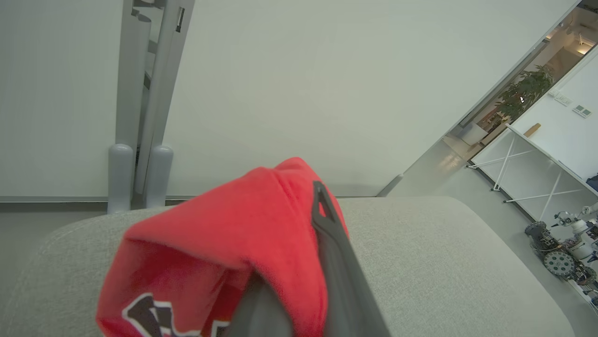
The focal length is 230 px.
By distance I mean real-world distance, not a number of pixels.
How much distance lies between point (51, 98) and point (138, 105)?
12.6cm

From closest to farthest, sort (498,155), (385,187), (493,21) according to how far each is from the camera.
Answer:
(493,21) < (385,187) < (498,155)

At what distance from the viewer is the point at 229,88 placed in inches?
18.36

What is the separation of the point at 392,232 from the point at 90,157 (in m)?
0.616

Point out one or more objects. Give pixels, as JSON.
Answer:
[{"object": "red numbered jersey", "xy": [210, 234]}]

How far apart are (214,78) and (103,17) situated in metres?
0.181

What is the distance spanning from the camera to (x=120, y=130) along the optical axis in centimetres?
43.7

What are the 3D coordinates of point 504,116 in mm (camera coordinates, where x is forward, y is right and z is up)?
(3004, 2784, 937)

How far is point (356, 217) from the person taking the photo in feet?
1.371

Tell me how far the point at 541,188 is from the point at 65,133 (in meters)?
3.508

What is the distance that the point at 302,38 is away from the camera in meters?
0.446

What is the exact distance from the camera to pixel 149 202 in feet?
1.816

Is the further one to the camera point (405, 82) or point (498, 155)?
point (498, 155)

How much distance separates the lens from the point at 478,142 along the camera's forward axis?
10.640 ft

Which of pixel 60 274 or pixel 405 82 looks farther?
pixel 405 82

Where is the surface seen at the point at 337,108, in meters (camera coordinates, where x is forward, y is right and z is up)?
(0.607, 0.099, 0.205)

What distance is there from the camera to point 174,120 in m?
0.468

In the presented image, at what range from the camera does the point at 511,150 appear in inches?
98.38
